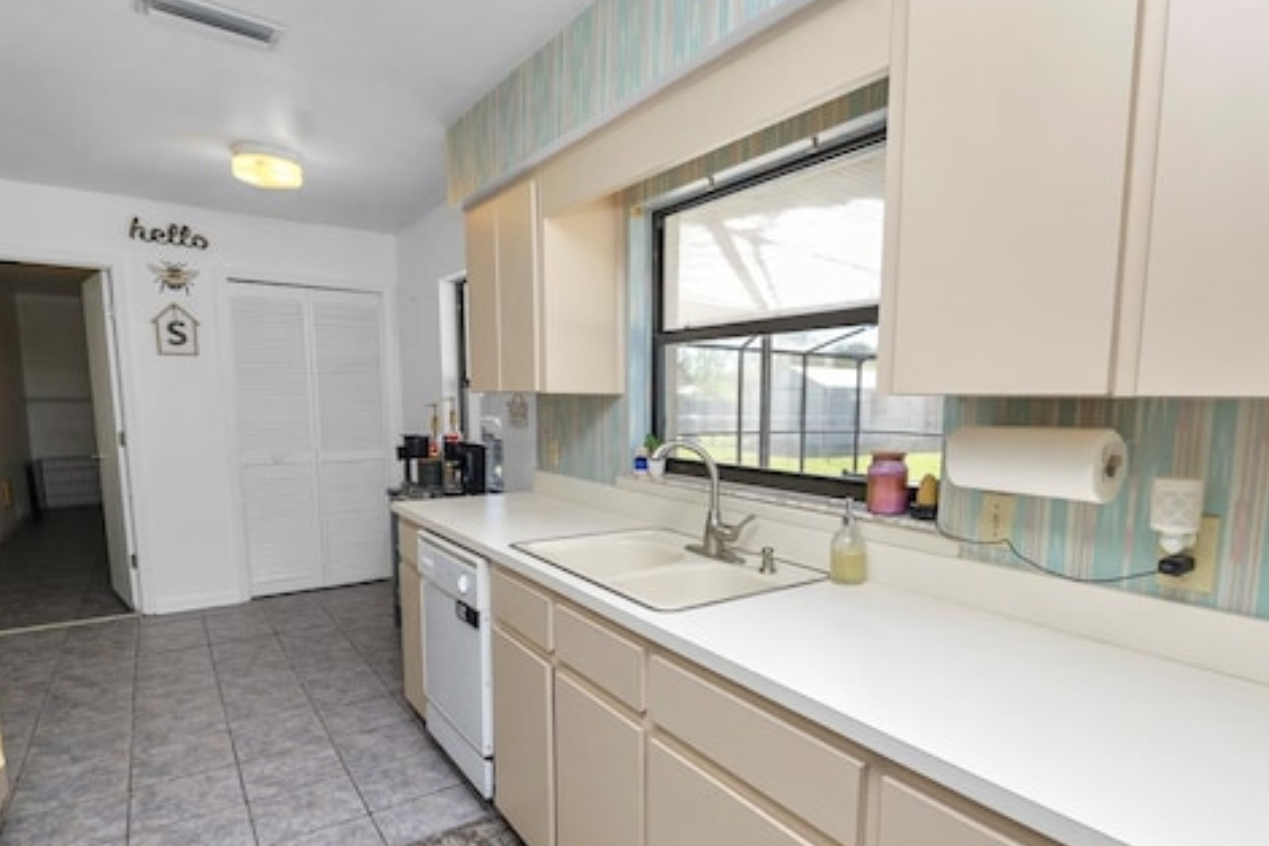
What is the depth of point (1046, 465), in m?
1.207
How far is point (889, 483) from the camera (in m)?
1.629
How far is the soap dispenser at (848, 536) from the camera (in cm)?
161.8
